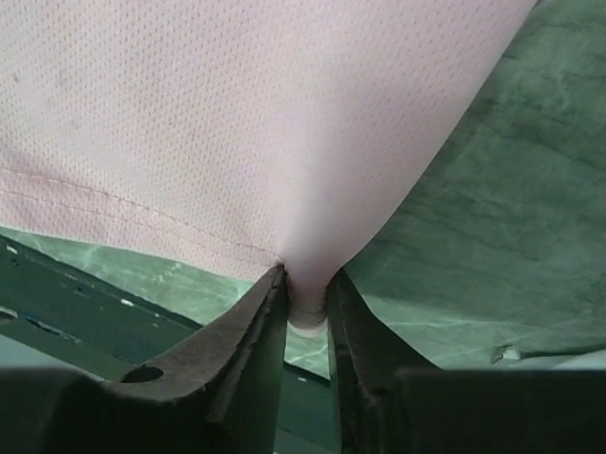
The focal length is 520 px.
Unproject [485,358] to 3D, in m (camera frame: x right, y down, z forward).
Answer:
(0.056, 0.040, 0.156)

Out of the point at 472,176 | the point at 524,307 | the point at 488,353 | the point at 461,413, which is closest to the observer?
the point at 461,413

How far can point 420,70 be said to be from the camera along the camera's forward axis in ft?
0.284

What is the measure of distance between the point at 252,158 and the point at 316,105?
0.082ft

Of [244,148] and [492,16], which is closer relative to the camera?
[492,16]

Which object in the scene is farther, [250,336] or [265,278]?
[265,278]

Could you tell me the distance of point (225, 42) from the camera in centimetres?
9.7

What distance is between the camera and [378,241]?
5.18 inches

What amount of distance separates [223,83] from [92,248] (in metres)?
0.113

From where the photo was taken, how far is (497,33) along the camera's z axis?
7.8 centimetres

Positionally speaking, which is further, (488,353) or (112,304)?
(112,304)

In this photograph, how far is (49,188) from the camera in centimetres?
14.7

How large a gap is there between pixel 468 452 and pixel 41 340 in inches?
11.87

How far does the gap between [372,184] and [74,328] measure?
0.204 meters

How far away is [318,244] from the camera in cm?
12.9

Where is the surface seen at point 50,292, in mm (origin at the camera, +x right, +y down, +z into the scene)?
(-113, 30, 238)

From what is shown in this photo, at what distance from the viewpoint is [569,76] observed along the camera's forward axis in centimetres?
8.2

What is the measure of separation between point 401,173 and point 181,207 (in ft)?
0.206

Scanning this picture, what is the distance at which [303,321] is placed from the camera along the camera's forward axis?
16.3 cm

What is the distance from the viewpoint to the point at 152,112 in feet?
0.379

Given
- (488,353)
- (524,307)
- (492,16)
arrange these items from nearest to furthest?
(492,16) → (524,307) → (488,353)

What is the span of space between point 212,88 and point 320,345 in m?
0.110

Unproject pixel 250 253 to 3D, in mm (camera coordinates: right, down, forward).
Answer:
(-14, 7, 145)
